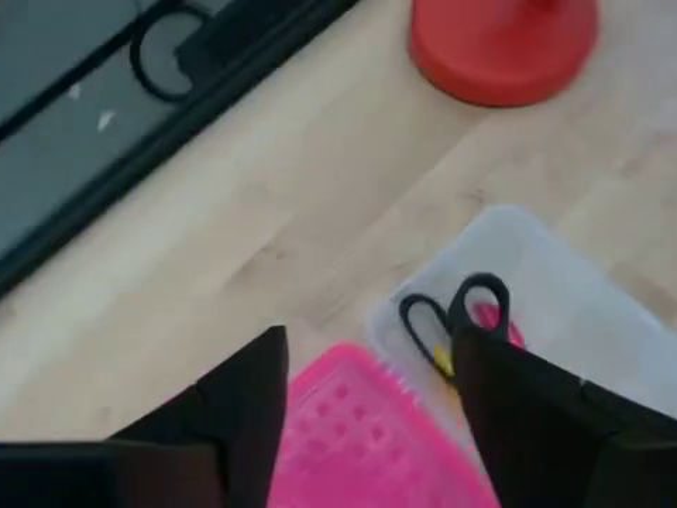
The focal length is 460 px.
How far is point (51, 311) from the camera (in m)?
0.336
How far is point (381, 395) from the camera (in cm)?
29.5
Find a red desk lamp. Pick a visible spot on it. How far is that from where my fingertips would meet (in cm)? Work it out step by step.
Where the fingertips would meet: pixel (367, 338), depth ≈ 11.0 cm
Red desk lamp: pixel (498, 50), depth ≈ 33.9 cm
Forward = object depth - fingertip depth = 33.9 - 11.0 = 22.9 cm
Right of the fingertips ≈ 11.9 cm
Down from the fingertips ≈ -17.5 cm
Distance = sqrt(forward^2 + right^2 + down^2) = sqrt(22.9^2 + 11.9^2 + (-17.5)^2) = 31.2 cm
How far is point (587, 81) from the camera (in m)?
0.353
